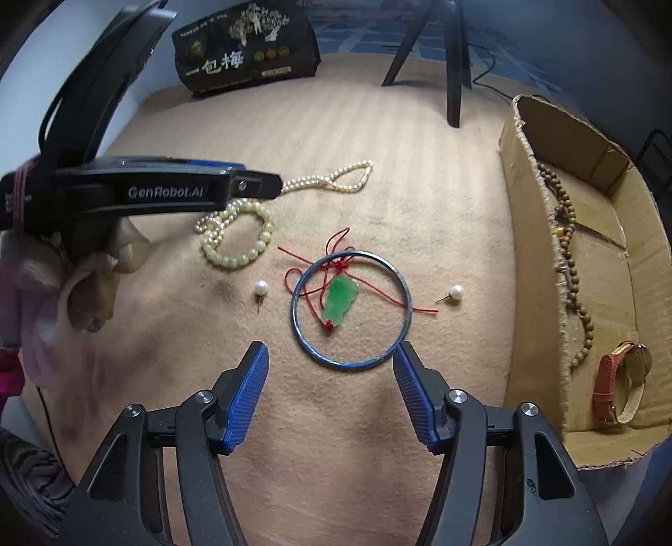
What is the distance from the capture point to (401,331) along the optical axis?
0.138 m

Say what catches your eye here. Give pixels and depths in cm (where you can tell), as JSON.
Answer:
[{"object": "watch", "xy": [622, 380]}, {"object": "pendant", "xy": [339, 300], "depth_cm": 14.9}, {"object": "brown bead strand", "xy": [565, 235]}, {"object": "pearl necklace", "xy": [332, 179]}, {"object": "bead bracelet", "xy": [240, 240]}, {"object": "cardboard box", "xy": [527, 235], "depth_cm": 11.6}]

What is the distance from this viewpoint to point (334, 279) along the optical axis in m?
0.154

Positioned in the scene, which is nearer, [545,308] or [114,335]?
[545,308]

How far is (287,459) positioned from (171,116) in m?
0.508

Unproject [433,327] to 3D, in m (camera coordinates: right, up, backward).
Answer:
(0.058, -0.027, -0.136)

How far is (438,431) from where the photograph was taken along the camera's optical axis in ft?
0.205

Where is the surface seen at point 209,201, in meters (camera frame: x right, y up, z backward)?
(-0.051, 0.033, -0.097)

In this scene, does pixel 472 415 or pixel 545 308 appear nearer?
pixel 472 415

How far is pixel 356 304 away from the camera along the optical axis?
0.485 ft

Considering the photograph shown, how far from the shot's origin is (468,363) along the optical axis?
12.5 cm

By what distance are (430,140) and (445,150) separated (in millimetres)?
19

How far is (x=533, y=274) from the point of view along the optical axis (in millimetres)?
104

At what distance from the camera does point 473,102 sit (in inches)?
9.16

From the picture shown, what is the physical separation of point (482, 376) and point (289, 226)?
0.159 m

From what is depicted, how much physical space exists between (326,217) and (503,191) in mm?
147

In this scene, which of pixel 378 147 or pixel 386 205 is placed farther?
pixel 378 147

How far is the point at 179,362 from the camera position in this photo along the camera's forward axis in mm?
148
